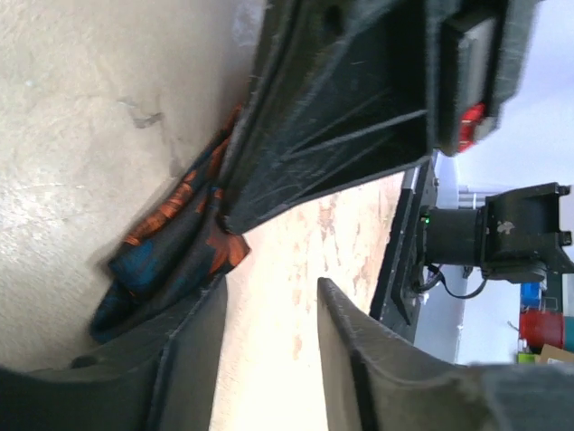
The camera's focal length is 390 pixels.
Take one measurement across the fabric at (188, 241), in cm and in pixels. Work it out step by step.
True size: about 3.5 cm
Endpoints: (153, 211), (224, 273)
Size in the image = sqrt((224 - 153)^2 + (273 - 211)^2) = 94 px
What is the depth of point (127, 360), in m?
0.072
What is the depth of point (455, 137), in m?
0.129
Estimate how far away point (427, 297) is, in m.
0.511
